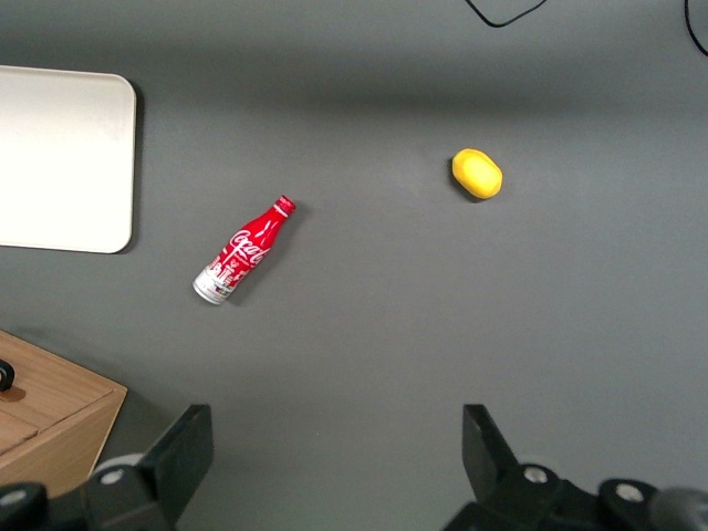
Checking: how far is the spot at pixel (623, 263) from my camera right now? Answer in m.
approx. 0.661 meters

Checking: how far is the spot at pixel (600, 25) from my camera right now? Answer in m.
approx. 0.632 meters

Checking: how far is the spot at pixel (611, 482) from my camera right now? Answer in m.
approx. 0.093 meters

